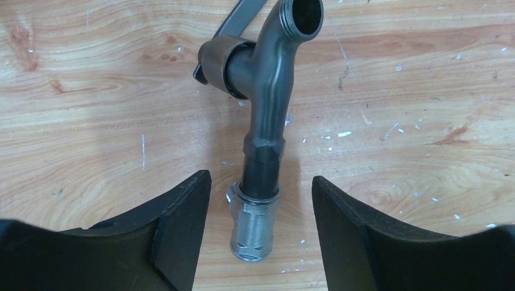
> how far r the fingers from the pipe faucet at pixel (268, 103)
5 cm
